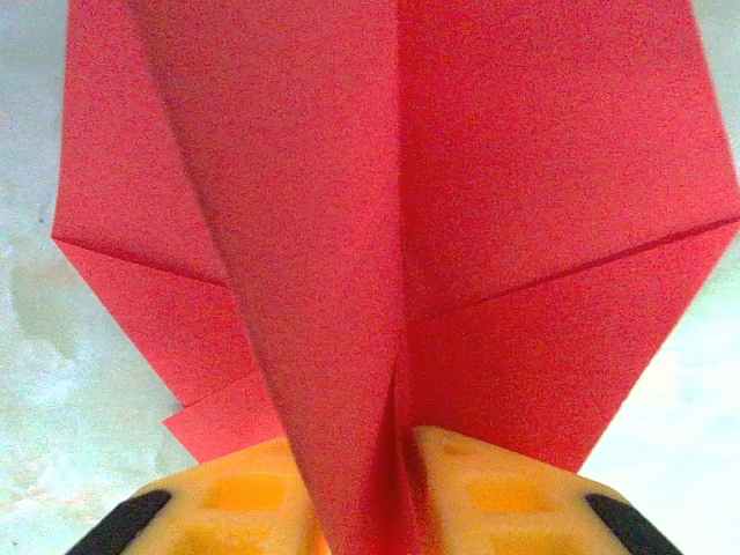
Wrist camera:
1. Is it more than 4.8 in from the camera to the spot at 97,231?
Nope
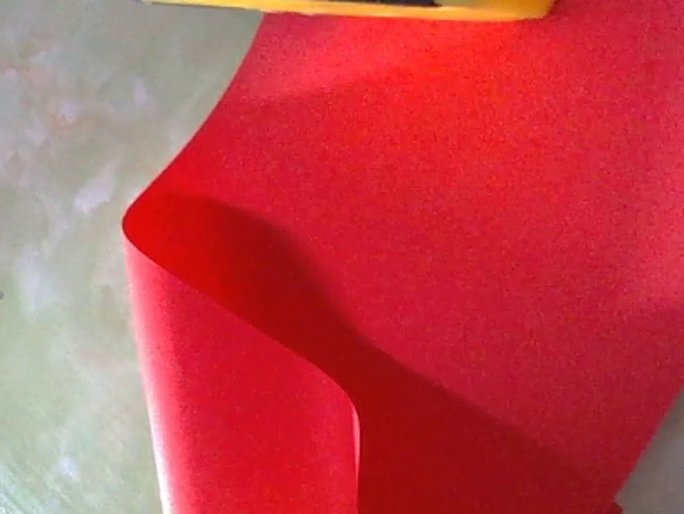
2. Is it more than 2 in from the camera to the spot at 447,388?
Yep
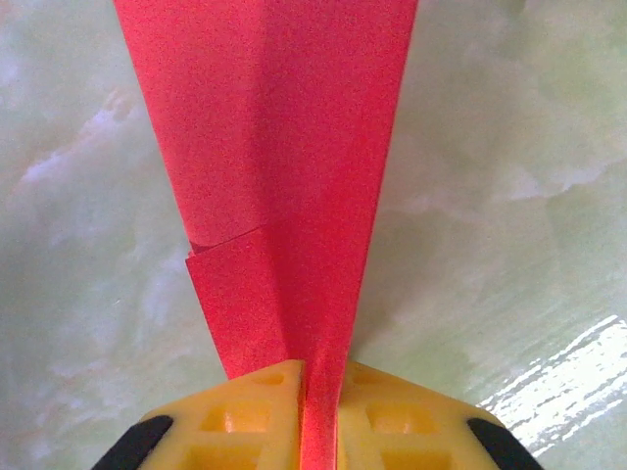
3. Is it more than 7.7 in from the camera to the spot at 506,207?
Nope
